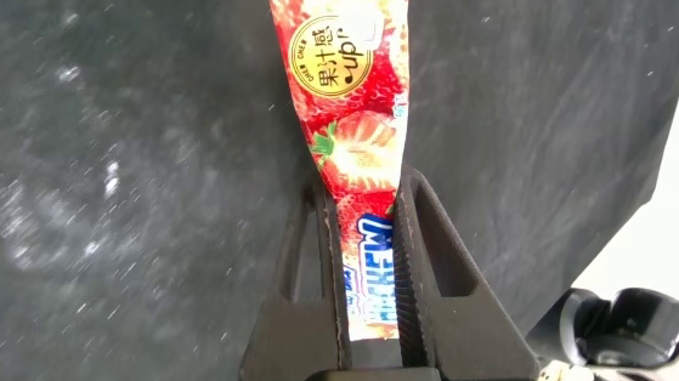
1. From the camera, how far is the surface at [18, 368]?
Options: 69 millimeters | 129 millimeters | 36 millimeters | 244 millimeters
129 millimeters
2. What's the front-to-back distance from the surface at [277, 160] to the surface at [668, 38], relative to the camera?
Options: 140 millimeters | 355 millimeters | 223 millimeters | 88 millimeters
223 millimeters
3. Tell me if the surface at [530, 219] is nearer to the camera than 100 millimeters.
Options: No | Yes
No
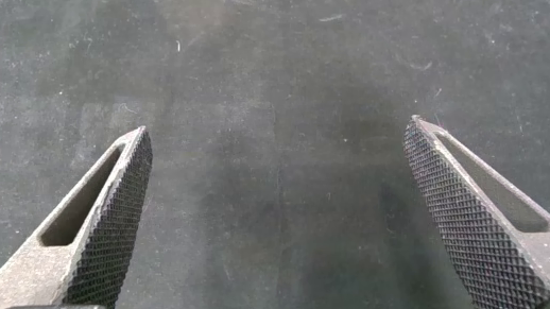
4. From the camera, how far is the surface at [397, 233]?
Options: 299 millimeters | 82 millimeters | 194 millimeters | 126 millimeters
194 millimeters
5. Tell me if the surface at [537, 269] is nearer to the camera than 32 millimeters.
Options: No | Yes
No
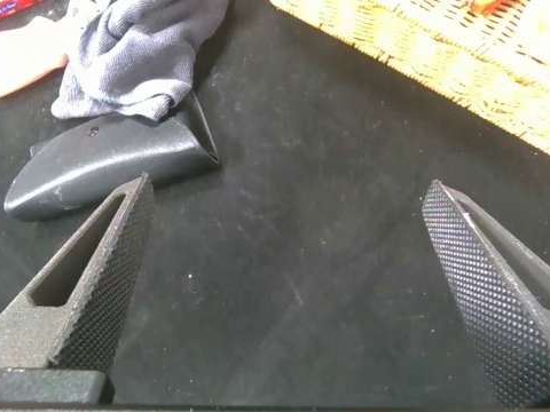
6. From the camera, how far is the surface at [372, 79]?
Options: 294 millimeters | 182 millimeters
294 millimeters
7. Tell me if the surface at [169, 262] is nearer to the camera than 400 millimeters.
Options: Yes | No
Yes
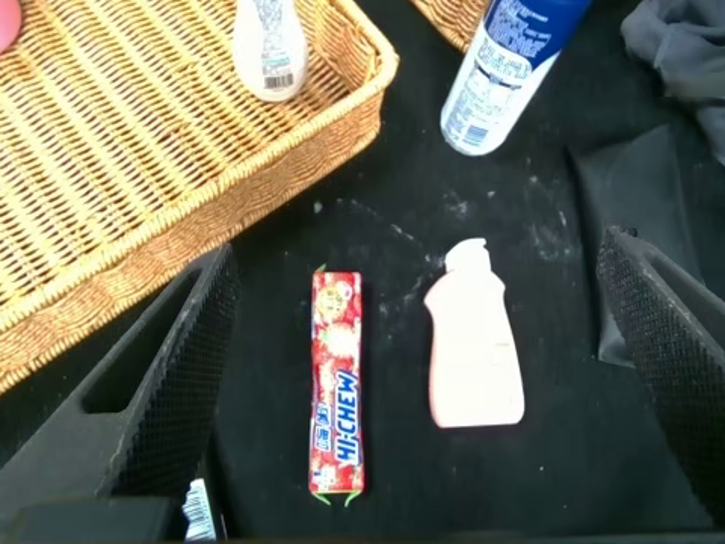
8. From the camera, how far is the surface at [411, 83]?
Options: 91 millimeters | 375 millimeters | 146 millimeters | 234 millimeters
375 millimeters
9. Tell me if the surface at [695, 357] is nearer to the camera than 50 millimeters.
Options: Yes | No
No
